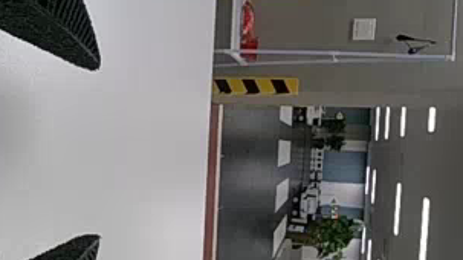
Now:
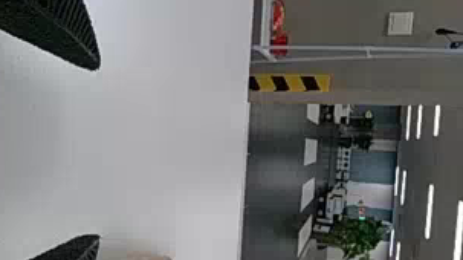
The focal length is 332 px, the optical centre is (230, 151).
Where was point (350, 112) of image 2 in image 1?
[322, 113]
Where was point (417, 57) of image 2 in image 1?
[380, 61]
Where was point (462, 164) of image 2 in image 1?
[426, 163]
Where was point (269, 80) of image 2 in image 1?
[240, 83]
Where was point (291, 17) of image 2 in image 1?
[260, 22]
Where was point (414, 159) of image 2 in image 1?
[384, 159]
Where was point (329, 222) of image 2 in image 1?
[303, 222]
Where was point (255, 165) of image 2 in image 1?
[230, 167]
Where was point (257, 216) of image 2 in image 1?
[232, 217]
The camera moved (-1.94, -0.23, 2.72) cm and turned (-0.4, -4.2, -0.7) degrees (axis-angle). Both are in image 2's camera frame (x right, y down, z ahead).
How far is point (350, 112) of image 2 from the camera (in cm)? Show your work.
Match in image 1: (322, 113)
Lens distortion: small
Without the rotation = (322, 113) rotated by (0.4, 4.2, 0.7) degrees = (349, 111)
Disparity in x = 349 − 350 = -1 px, too small to triangulate
Estimated depth ≈ 1032.2 cm
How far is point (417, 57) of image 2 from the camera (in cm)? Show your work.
Match in image 1: (380, 61)
Lens distortion: small
Without the rotation = (380, 61) rotated by (0.4, 4.2, 0.7) degrees = (412, 57)
Disparity in x = 412 − 417 = -5 px, too small to triangulate
Estimated depth ≈ 179.5 cm
